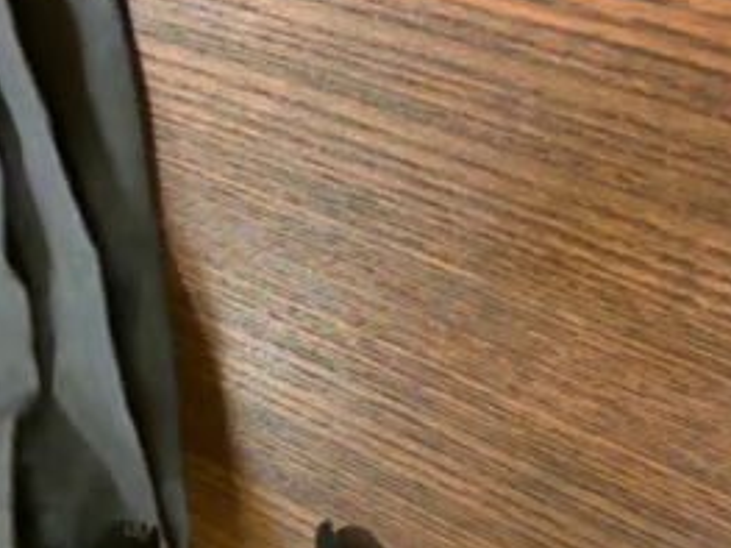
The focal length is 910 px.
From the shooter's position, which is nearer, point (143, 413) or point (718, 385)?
point (718, 385)

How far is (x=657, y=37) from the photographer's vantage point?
0.338 ft

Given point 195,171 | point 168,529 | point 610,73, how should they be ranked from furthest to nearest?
point 168,529, point 195,171, point 610,73

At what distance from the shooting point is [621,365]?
117 millimetres

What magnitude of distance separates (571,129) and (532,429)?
0.041m

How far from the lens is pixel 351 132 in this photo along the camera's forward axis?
0.120 meters

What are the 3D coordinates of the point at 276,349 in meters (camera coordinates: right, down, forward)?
(-0.014, 0.011, 0.136)

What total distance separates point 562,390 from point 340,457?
0.036m

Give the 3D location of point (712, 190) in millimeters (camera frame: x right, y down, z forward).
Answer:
(38, -9, 107)

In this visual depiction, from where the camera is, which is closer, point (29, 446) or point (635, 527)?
point (635, 527)

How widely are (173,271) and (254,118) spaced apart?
30 millimetres

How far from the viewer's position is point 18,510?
0.553 feet

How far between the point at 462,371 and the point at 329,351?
20mm

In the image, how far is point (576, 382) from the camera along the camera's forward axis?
0.395 ft

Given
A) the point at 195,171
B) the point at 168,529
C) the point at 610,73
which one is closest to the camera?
the point at 610,73

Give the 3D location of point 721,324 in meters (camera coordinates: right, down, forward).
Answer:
(0.040, 0.006, 0.111)

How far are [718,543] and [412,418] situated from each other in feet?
0.133

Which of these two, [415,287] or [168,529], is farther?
[168,529]

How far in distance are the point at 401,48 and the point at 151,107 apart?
0.040 meters

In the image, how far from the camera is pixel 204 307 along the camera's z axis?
0.455ft

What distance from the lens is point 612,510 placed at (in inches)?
4.89

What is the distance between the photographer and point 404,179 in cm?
11.9

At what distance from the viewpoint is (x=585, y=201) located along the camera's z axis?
11.2 centimetres
